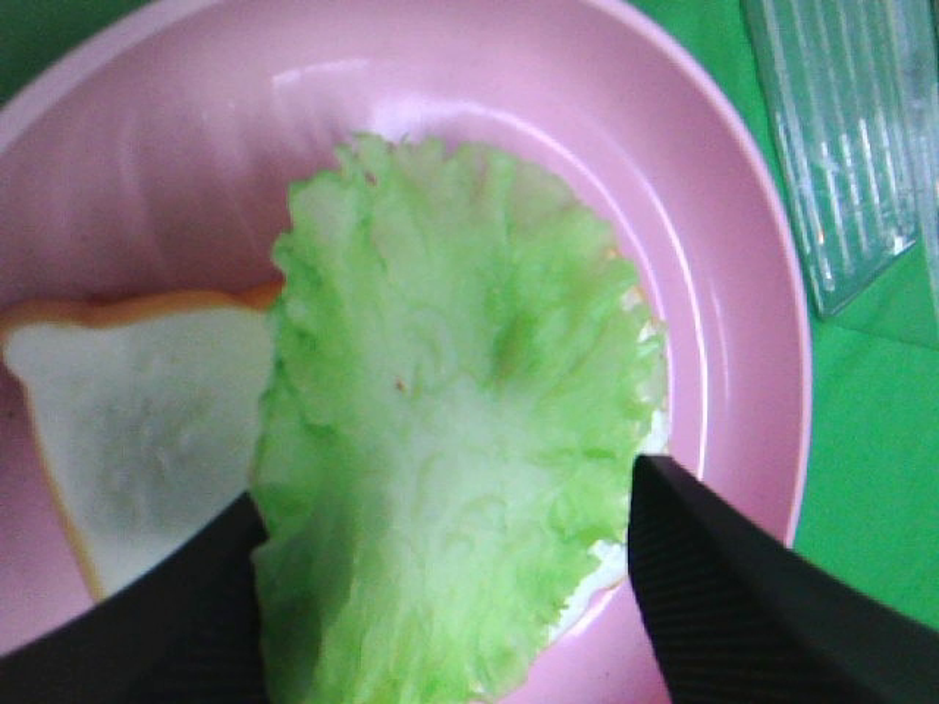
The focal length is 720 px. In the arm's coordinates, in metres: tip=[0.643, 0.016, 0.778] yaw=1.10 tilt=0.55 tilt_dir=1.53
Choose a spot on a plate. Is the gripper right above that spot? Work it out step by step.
Plate: at (151, 153)
Where the gripper would land: (421, 478)
Error right in the image ≈ -0.042 m
Error up in the image ≈ 0.057 m
Image right, in the arm's axes = (cos(yaw), sin(yaw)) = (cos(1.10), sin(1.10)) = (0.454, 0.891)
Image up, in the arm's axes = (-sin(yaw), cos(yaw)) = (-0.891, 0.454)
Move = error right · image right + error up · image up = -0.042 · (0.454, 0.891) + 0.057 · (-0.891, 0.454) = (-0.070, -0.012) m
Goal = tip + move = (0.643, 0.016) + (-0.070, -0.012) = (0.573, 0.004) m
Distance to move = √((-0.070)² + (-0.012)²) = 0.071 m
Lined up (within 0.02 m)? 0.071 ≥ 0.02, so no
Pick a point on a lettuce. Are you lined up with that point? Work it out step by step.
Lettuce: at (464, 395)
Where the gripper would land: (421, 478)
Error right in the image ≈ 0.010 m
Error up in the image ≈ 0.014 m
Image right, in the arm's axes = (cos(yaw), sin(yaw)) = (cos(1.10), sin(1.10)) = (0.454, 0.891)
Image up, in the arm's axes = (-sin(yaw), cos(yaw)) = (-0.891, 0.454)
Move = error right · image right + error up · image up = 0.010 · (0.454, 0.891) + 0.014 · (-0.891, 0.454) = (-0.008, 0.015) m
Goal = tip + move = (0.643, 0.016) + (-0.008, 0.015) = (0.635, 0.031) m
Distance to move = √((-0.008)² + 0.015²) = 0.017 m
Lined up (within 0.02 m)? 0.017 < 0.02, so yes
